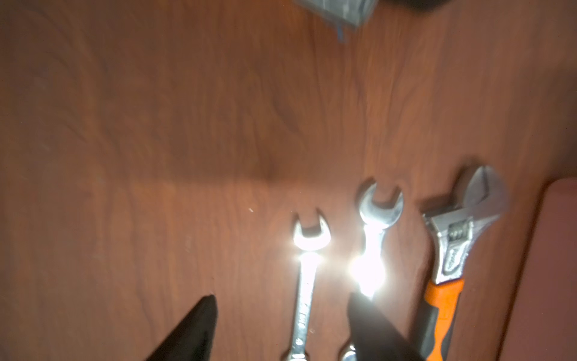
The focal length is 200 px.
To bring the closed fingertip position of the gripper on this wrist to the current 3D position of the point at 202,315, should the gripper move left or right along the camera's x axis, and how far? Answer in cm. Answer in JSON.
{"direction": "left", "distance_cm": 3.1}

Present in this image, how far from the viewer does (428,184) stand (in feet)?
0.514

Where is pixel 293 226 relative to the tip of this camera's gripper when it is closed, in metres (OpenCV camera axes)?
(0.006, -0.017, 0.068)

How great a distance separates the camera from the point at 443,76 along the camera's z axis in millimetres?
141

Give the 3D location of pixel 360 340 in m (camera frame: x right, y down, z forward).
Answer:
(0.031, 0.060, 0.082)

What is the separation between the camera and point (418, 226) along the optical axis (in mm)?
163

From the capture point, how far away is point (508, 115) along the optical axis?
14.6 cm

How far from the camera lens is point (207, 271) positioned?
0.171 meters

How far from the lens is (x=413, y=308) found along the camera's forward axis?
0.179 metres

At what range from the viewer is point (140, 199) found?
0.160m

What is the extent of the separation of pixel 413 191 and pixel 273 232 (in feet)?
0.376

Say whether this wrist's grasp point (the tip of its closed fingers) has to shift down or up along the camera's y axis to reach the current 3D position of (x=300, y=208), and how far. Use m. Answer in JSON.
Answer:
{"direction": "up", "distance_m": 0.031}

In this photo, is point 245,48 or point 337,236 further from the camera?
point 337,236

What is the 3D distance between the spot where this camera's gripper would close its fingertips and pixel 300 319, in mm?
105

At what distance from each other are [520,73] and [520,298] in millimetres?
173

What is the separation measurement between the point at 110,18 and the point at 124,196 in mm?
118

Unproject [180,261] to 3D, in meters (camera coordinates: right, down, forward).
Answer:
(-0.088, 0.062, 0.169)

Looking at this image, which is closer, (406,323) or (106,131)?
(106,131)

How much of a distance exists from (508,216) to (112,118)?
31.5 cm

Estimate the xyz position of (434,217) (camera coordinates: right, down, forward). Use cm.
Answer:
(11.2, 2.4, 15.2)

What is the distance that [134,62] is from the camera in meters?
0.143

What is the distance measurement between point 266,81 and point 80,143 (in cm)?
14.8

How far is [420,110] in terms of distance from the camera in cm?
14.6

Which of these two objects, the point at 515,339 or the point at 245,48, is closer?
the point at 245,48

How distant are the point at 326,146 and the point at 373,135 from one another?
0.035m
